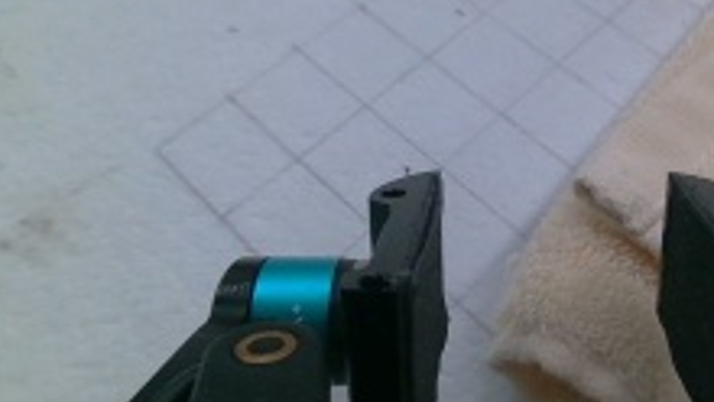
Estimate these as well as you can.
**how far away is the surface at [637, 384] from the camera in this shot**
It's about 10.2 centimeters away.

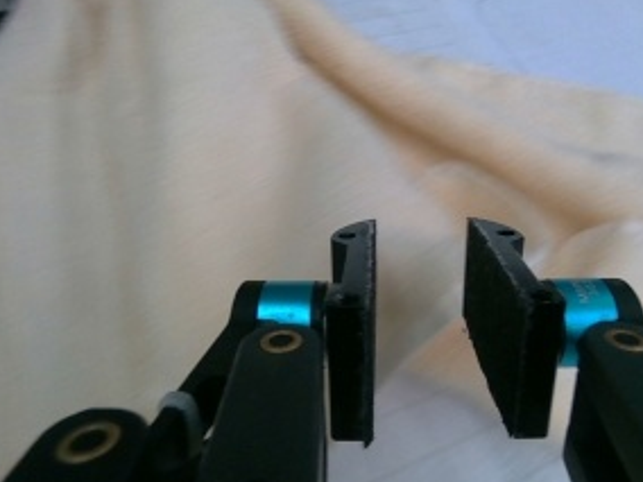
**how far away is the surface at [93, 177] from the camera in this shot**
It's about 24.7 centimeters away.

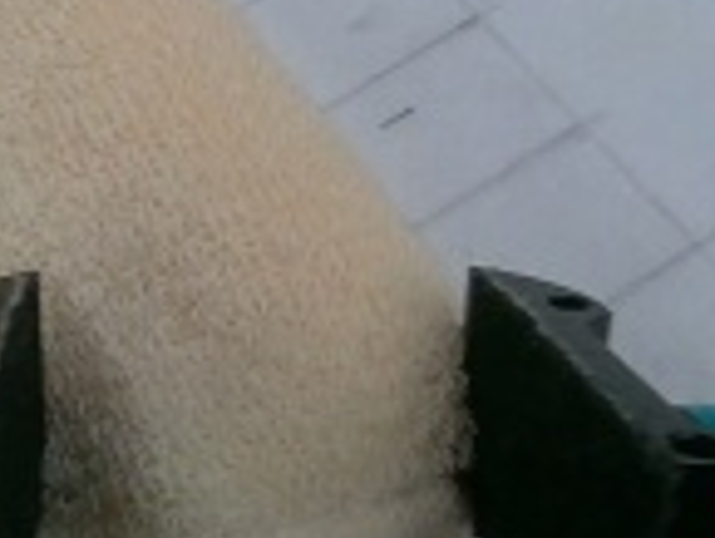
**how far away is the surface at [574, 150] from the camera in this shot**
It's about 13.2 centimeters away.

